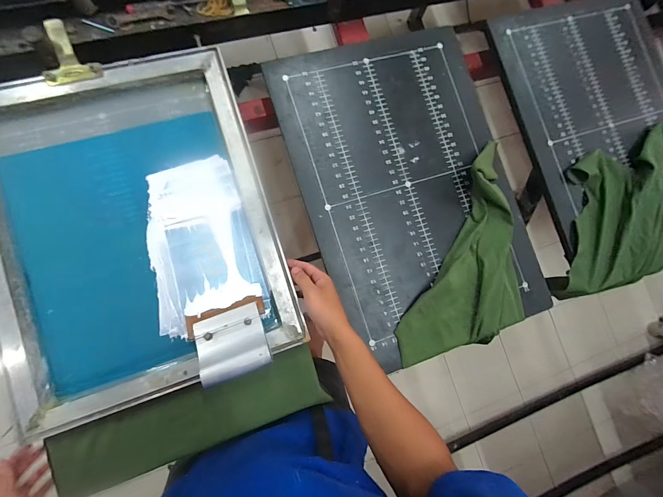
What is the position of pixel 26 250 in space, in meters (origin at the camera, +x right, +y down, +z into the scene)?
(-0.460, 0.004, 0.448)

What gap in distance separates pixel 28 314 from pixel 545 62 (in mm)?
1015

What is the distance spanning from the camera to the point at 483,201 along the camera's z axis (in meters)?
0.541

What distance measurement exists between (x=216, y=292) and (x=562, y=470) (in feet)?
5.572

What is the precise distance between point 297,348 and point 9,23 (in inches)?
26.60

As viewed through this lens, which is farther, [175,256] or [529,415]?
[529,415]

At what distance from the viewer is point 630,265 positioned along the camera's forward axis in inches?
22.67

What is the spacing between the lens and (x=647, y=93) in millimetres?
631

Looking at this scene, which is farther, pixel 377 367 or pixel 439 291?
pixel 439 291

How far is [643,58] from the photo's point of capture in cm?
63.3

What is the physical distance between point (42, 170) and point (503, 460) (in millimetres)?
1823

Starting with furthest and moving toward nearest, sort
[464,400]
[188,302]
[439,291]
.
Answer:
[464,400] > [439,291] > [188,302]

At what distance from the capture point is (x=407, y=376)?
4.570 feet

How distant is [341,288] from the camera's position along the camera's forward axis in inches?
20.35

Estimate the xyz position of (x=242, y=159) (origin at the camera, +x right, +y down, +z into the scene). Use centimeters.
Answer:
(-14.7, -14.6, 48.9)

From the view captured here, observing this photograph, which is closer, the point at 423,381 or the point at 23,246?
the point at 23,246

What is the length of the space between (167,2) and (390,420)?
0.753m

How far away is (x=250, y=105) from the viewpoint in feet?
1.832

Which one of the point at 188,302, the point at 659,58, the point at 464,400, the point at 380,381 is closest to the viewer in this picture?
the point at 380,381

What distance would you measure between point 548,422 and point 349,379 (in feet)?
4.712

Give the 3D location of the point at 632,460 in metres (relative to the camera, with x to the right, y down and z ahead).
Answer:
(1.329, 0.937, 1.311)

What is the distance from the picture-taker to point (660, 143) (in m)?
0.588

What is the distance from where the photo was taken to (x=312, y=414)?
1.629 feet
